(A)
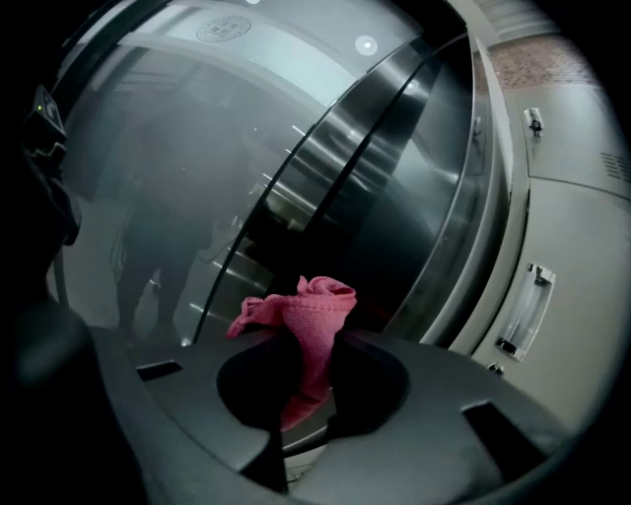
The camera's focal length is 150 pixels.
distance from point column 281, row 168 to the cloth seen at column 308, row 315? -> 24.7 centimeters.
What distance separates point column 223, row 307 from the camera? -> 25.3 centimeters.
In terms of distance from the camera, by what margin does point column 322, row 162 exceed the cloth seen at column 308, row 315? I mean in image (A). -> 16.9 centimeters.
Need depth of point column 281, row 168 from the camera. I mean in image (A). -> 23.9 centimeters.
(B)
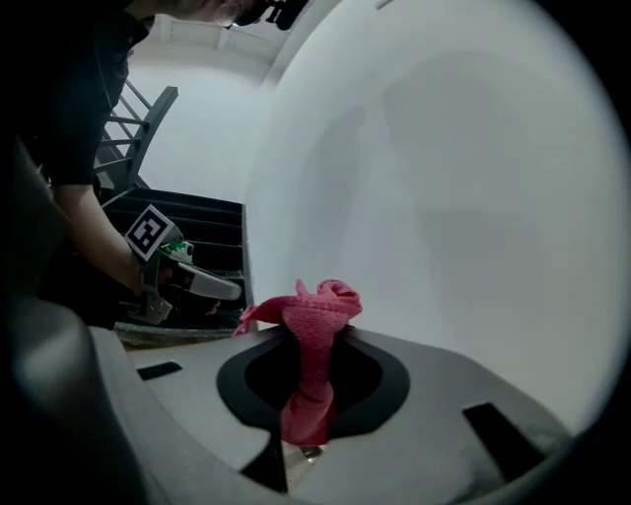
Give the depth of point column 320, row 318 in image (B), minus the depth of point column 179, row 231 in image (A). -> -13.0 centimeters.
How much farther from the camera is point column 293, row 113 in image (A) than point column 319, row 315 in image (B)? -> 14.2 centimeters.
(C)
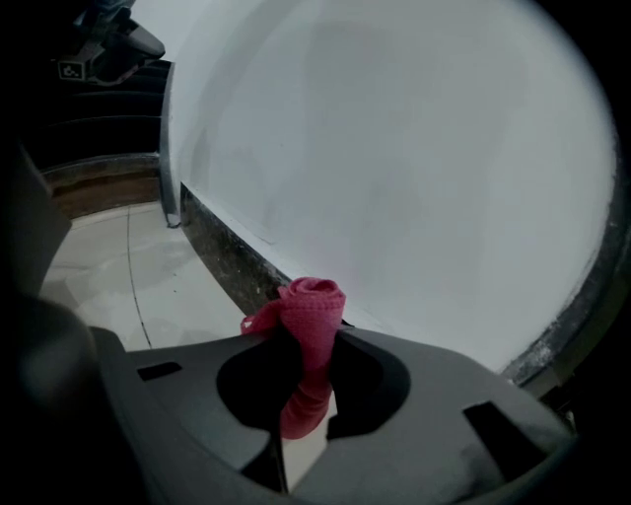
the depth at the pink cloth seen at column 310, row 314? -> 7.9 centimeters.
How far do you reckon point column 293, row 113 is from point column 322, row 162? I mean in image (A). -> 11.6 centimeters.
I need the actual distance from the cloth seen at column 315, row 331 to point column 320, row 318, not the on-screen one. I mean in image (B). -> 0.9 centimeters.
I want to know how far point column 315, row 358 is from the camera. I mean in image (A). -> 8.0 centimeters.
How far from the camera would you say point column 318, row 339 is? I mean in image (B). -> 8.1 centimeters.
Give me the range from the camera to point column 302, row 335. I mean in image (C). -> 8.0 centimeters.
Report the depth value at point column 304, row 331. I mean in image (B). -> 8.0 centimeters.
